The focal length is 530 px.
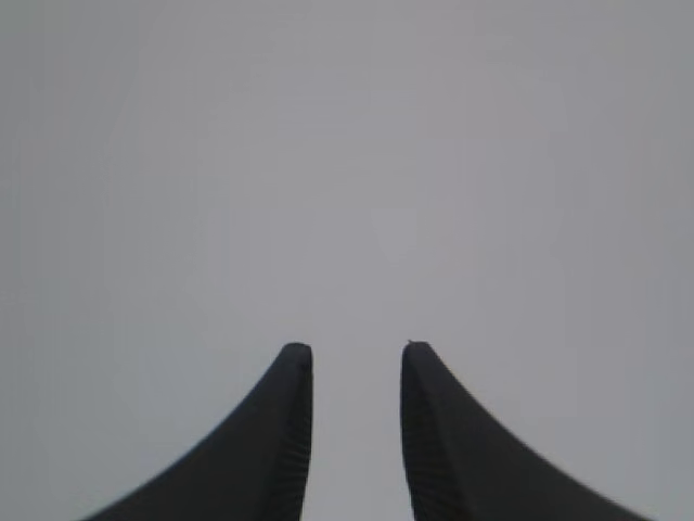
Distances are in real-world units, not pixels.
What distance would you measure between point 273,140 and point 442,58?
15.9 cm

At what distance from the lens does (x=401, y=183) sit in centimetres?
44.6

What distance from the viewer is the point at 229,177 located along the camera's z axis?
44.8cm

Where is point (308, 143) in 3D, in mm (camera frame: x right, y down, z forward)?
(-32, -83, 448)

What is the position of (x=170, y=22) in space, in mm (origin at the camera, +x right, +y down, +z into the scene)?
(-148, -185, 451)

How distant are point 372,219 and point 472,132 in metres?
0.111

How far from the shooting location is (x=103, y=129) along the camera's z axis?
450mm

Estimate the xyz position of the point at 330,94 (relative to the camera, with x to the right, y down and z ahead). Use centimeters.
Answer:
(-1.4, -12.4, 45.0)

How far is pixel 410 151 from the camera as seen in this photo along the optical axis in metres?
0.447

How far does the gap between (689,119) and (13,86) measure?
1.857 feet

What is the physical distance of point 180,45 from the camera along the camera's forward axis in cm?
45.1

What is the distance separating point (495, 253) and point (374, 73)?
0.596 ft

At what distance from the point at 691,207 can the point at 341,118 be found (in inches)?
11.83

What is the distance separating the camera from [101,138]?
450 mm

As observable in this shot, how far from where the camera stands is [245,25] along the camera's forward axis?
45.2cm

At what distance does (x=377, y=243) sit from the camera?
0.444 meters

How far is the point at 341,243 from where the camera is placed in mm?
444

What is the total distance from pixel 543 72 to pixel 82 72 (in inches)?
15.22
